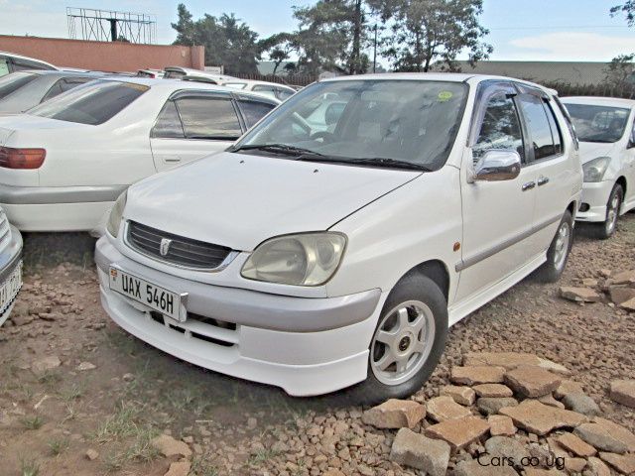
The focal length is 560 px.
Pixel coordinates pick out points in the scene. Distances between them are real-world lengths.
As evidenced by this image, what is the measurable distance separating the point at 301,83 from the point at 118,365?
25027 millimetres

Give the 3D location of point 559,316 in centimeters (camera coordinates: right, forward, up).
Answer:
(176, 408, -57)

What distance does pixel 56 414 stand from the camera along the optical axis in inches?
100

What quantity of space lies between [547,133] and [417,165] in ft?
6.02

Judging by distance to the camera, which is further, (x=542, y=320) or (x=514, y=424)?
(x=542, y=320)

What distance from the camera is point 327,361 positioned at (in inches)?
92.2

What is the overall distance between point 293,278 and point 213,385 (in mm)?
892

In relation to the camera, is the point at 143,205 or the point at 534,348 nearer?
the point at 143,205

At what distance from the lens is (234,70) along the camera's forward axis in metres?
46.8

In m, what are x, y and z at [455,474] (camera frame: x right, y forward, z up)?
(0.56, 2.27, -0.96)

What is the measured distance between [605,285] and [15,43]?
25773mm

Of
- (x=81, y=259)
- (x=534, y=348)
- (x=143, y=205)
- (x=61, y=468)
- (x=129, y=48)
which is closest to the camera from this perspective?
(x=61, y=468)

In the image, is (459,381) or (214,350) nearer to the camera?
(214,350)

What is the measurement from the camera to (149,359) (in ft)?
9.96

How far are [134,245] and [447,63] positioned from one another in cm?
3803

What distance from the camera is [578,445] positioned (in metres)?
2.45

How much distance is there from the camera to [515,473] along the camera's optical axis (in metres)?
2.25

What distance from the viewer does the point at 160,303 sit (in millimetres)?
2508

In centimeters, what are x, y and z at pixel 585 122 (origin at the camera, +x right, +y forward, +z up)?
(348, 727, 150)

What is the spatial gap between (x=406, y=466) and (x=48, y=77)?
642cm

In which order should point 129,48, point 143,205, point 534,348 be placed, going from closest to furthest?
point 143,205, point 534,348, point 129,48

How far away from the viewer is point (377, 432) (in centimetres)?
254

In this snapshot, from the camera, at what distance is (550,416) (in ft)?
8.64
